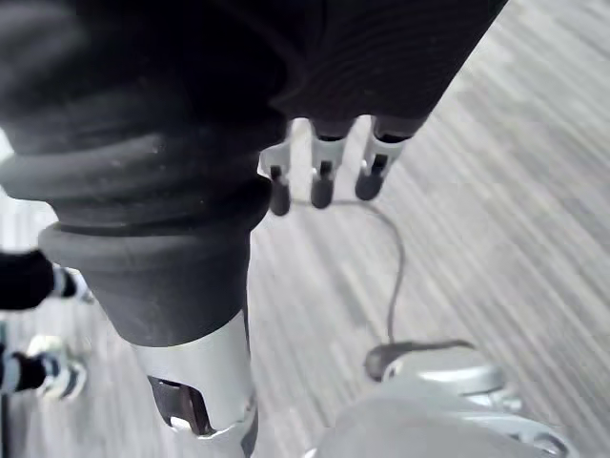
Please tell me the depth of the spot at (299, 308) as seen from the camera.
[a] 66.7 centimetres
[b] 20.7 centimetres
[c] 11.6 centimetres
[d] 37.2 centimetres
a
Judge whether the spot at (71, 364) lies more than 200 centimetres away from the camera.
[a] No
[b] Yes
a
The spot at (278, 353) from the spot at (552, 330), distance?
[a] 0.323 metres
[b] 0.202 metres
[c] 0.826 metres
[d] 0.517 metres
d
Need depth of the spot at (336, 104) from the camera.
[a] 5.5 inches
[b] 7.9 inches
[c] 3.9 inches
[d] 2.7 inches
d
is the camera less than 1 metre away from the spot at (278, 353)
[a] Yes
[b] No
a
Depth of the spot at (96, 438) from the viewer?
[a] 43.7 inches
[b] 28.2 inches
b
